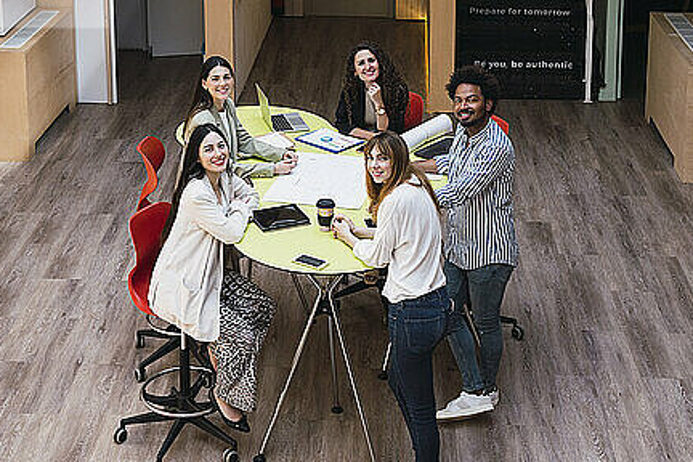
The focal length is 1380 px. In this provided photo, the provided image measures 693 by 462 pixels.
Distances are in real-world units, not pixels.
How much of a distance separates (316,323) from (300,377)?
0.62 meters

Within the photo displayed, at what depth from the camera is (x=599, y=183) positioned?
384 inches

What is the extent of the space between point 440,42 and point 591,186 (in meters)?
2.32

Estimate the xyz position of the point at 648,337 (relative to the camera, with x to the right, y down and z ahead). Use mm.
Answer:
(1605, 566, 7315)

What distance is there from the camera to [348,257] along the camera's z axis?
5.97 metres

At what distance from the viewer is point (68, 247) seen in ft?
27.9

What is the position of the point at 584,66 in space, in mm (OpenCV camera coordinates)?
(2078, -1435, 12021)

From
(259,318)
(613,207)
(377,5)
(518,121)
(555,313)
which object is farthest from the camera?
(377,5)

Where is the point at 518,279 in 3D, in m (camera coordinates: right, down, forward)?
(1.01, 0.29, 8.08)

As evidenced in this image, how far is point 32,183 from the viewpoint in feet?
31.7

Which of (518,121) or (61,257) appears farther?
(518,121)

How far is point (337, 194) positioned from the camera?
22.0 feet

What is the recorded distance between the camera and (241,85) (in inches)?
480

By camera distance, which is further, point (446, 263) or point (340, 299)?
point (340, 299)

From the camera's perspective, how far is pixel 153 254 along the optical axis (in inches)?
255

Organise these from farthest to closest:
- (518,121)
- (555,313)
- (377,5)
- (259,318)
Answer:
(377,5) → (518,121) → (555,313) → (259,318)

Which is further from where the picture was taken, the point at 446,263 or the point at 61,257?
the point at 61,257

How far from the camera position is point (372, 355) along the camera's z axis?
7148 mm

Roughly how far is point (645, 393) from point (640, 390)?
37 mm

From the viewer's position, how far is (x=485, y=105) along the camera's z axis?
6058 mm

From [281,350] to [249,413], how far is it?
2.26 ft

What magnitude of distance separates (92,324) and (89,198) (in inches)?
83.1

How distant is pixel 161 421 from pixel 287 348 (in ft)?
3.61
